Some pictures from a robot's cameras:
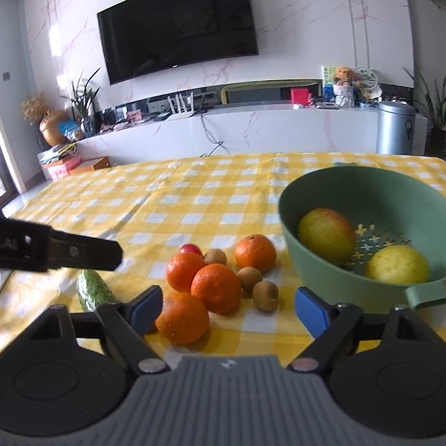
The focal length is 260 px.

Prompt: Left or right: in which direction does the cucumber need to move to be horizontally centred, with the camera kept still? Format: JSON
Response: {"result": "right"}

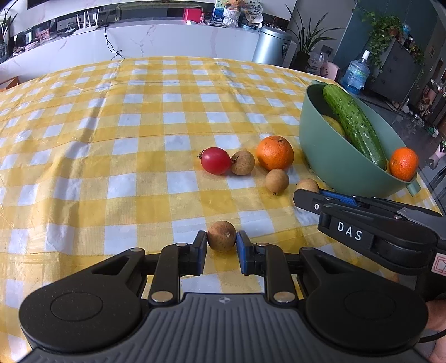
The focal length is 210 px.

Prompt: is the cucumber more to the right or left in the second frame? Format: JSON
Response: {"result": "right"}

